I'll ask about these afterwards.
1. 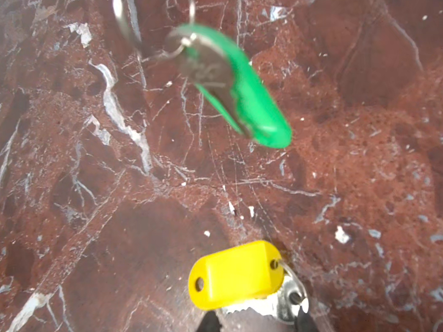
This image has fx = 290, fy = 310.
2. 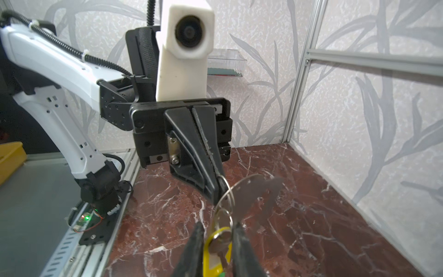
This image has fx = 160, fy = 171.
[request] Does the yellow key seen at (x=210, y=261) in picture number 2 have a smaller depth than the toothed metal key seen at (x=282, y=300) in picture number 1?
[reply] yes
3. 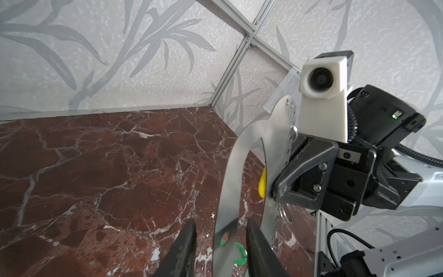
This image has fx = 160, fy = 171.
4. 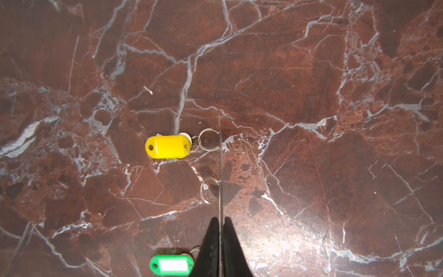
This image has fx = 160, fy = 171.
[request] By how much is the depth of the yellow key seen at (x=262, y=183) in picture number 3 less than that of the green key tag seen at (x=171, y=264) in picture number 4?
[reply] 0.047 metres
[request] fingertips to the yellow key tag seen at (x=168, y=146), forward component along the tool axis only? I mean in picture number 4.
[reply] roughly 0.071 metres
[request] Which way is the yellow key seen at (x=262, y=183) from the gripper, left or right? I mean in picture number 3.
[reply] right
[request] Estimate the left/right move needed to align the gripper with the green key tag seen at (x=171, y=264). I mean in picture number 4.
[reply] 0.052 metres left
